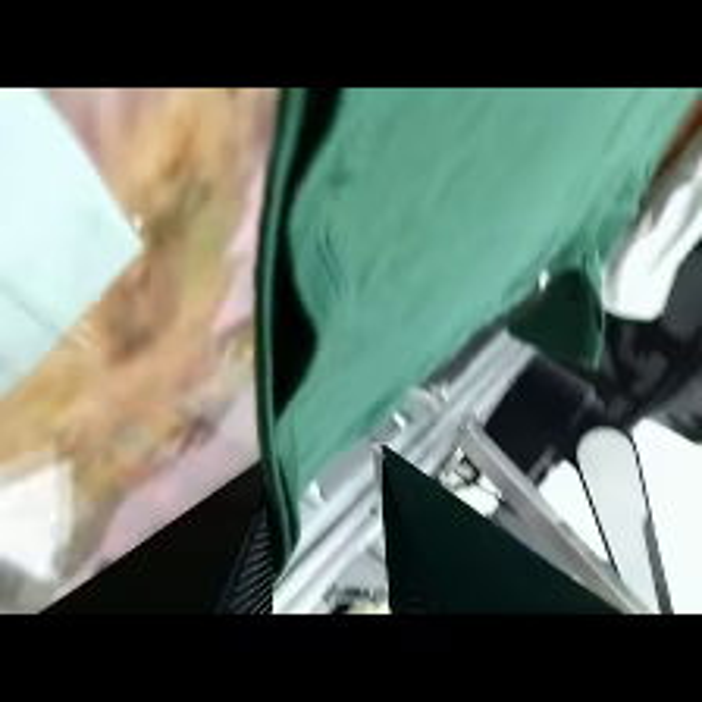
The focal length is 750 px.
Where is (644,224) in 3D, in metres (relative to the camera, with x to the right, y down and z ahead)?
(0.353, -0.155, 0.838)

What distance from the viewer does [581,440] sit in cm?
72.5

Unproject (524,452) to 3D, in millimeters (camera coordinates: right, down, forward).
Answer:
(197, 90, 752)

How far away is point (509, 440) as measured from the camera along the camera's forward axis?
2.486 ft

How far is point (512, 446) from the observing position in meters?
0.758

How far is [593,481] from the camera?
2.466 feet

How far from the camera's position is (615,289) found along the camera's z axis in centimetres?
89.2

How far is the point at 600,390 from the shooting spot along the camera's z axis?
754 mm

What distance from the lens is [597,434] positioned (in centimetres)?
72.0

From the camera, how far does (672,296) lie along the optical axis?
0.891 meters

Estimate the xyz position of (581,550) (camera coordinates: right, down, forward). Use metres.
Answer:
(0.184, 0.135, 0.544)

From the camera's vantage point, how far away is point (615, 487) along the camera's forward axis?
29.49 inches
